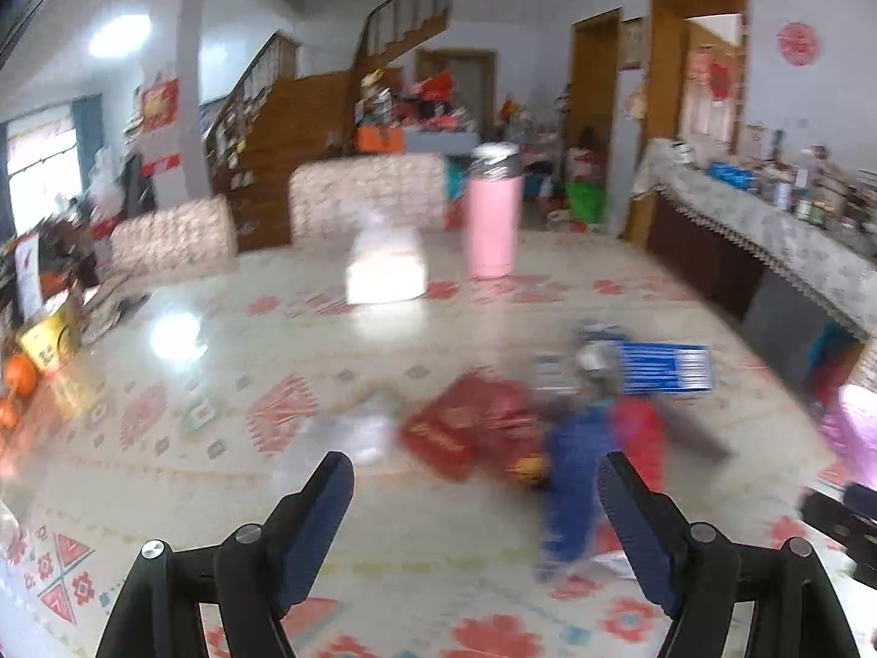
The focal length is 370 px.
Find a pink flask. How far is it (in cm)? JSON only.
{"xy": [493, 214], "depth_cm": 46.4}
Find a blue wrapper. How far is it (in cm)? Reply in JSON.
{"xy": [576, 487], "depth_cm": 21.0}
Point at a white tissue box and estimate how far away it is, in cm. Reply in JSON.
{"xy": [387, 269], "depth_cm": 43.8}
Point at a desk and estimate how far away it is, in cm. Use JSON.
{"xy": [177, 378], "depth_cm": 32.8}
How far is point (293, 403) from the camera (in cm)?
31.5
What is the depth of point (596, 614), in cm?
17.9
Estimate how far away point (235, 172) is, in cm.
265.2
